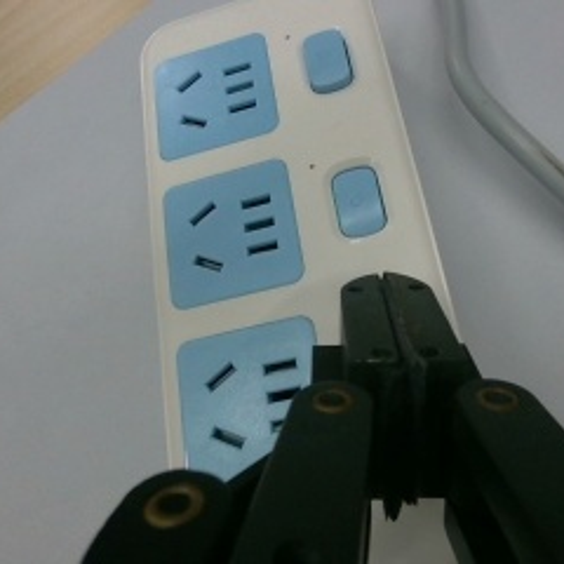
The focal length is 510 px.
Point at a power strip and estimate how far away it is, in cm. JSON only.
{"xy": [290, 210], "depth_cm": 12.6}
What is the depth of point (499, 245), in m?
0.144
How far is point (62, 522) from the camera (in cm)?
14.6
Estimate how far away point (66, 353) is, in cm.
16.1
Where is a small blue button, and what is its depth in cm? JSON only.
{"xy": [360, 205], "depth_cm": 12.3}
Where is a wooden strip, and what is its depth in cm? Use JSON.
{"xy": [12, 45], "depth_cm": 24.0}
